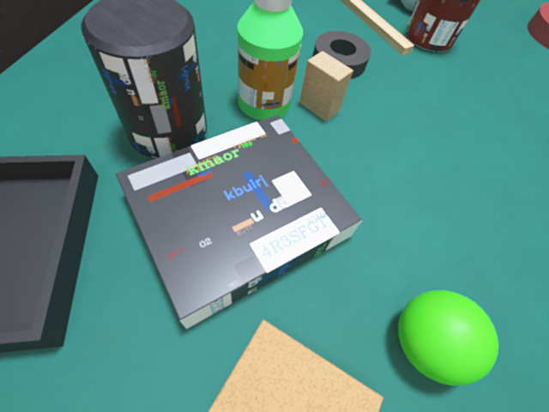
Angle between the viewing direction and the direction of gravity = 31 degrees
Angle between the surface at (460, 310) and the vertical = 67 degrees
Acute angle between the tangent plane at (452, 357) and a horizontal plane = 43 degrees
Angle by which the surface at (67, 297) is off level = 90 degrees
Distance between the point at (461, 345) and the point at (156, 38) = 10.3 inches
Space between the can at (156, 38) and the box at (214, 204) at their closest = 0.6 inches
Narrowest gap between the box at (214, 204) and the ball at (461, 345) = 2.5 inches
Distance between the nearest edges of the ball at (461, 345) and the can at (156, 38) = 8.6 inches
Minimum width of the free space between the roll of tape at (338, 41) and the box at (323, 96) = 1.5 inches
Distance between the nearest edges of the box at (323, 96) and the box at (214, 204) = 2.2 inches
